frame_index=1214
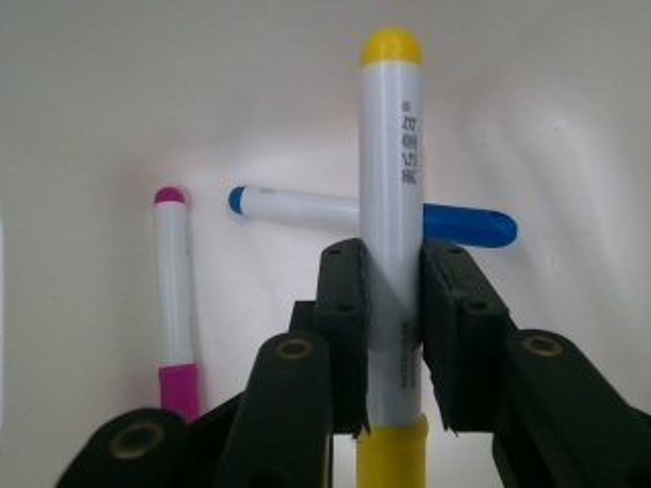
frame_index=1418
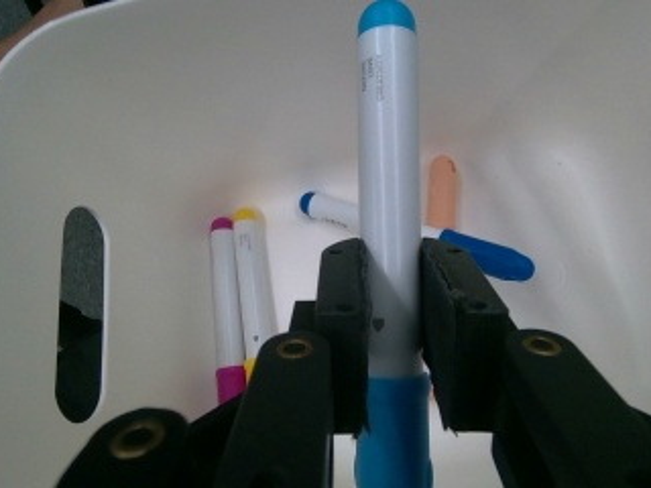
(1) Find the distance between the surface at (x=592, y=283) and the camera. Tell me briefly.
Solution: It's 0.231m away.
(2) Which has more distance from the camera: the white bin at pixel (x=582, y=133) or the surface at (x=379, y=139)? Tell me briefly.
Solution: The white bin at pixel (x=582, y=133) is further away.
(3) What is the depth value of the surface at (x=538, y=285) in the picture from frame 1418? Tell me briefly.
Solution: 0.236m, roughly.
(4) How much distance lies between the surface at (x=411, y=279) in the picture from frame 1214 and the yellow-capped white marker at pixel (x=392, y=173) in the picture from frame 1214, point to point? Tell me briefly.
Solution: 0.023m or so.
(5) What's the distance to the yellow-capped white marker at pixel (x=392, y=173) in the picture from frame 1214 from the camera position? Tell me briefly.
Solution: Depth: 0.092m.
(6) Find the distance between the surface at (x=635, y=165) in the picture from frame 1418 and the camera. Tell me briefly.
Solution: Roughly 0.204m from the viewpoint.
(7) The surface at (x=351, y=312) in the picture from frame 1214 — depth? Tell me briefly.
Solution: That's 0.073m.
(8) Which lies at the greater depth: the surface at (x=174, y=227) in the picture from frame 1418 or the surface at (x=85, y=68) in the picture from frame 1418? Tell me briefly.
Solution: The surface at (x=174, y=227) in the picture from frame 1418 is the more distant one.
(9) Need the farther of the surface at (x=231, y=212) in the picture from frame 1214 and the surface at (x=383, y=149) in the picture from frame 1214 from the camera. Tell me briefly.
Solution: I'd go with the surface at (x=231, y=212) in the picture from frame 1214.
